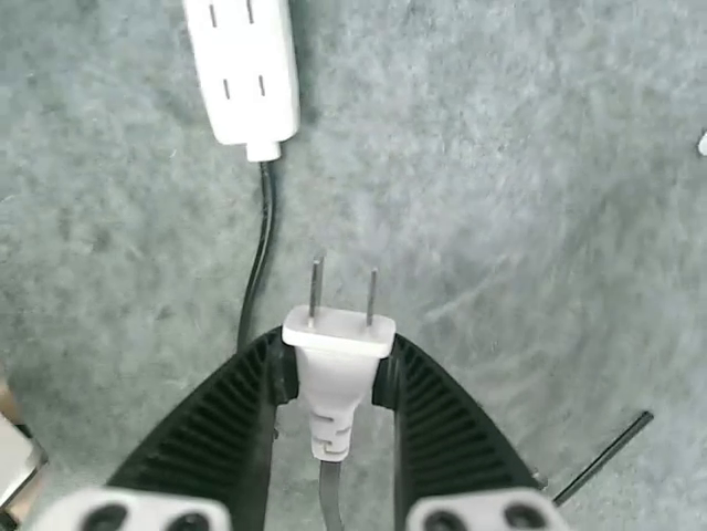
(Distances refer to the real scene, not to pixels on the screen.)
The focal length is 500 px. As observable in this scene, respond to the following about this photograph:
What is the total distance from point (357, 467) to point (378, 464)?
0.037 ft

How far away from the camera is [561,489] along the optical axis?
0.282 m

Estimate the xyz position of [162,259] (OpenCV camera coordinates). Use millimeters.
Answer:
(-84, -3, 210)

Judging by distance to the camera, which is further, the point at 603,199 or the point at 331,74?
the point at 603,199

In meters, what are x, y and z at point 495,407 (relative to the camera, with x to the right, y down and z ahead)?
(0.067, 0.072, 0.255)

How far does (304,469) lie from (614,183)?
0.666 feet

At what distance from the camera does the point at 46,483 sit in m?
0.250

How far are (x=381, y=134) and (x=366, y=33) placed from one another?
0.036 meters

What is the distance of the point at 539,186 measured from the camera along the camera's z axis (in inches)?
8.30

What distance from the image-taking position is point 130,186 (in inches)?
7.75

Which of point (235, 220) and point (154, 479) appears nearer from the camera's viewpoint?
point (154, 479)

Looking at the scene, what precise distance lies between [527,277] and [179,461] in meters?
0.180

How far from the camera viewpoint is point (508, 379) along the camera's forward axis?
249 millimetres

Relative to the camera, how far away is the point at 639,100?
20.1 cm

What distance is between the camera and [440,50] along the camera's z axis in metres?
0.186

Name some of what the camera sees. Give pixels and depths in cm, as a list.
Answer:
- white two-prong plug [337,344]: 11.4 cm

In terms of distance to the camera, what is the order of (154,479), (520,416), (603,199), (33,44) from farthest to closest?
(520,416)
(603,199)
(33,44)
(154,479)

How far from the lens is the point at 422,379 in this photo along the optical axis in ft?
0.359
